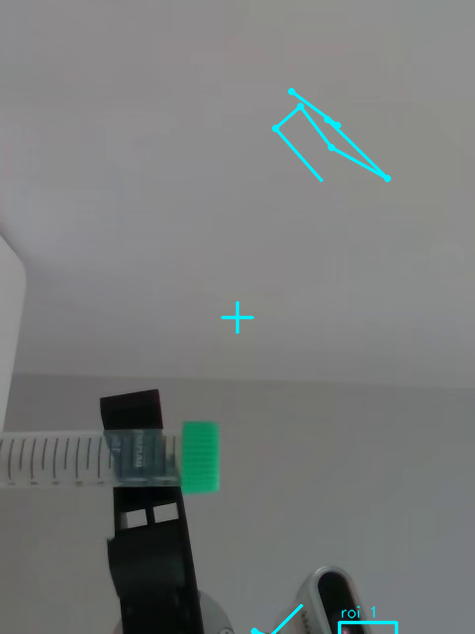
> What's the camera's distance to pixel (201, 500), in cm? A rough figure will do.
96 cm
